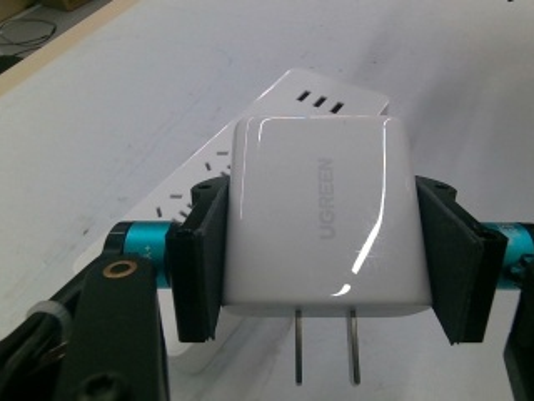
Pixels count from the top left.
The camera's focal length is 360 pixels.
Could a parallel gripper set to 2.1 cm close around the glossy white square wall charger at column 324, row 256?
no
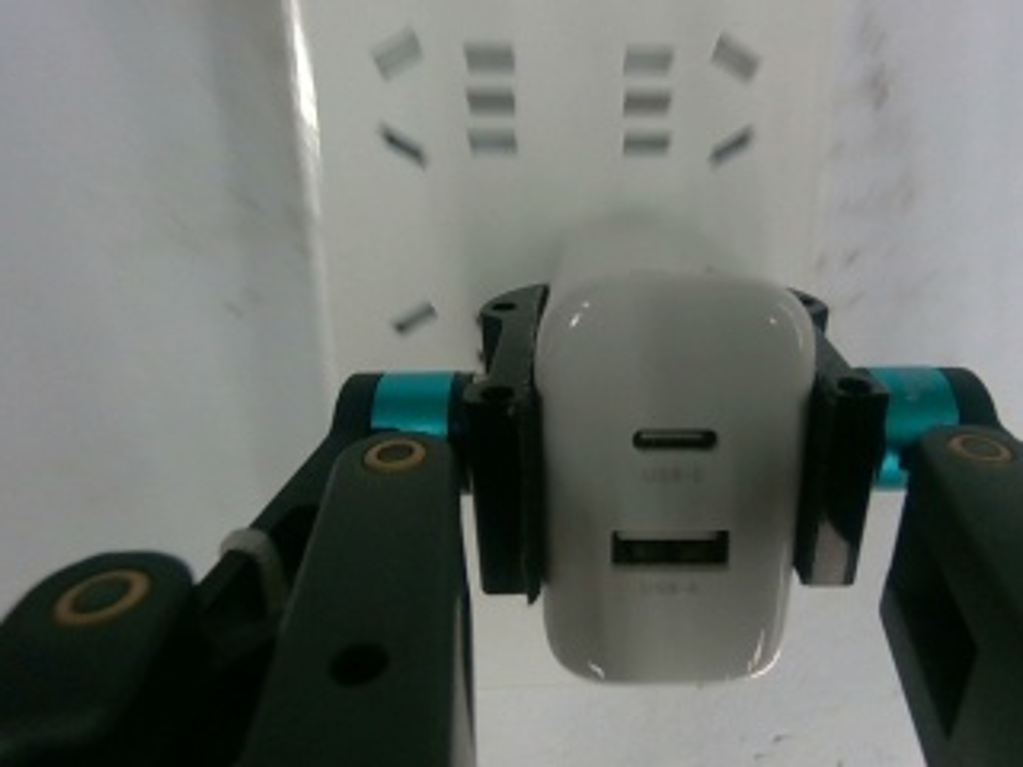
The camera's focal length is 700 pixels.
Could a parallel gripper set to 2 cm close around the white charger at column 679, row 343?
no
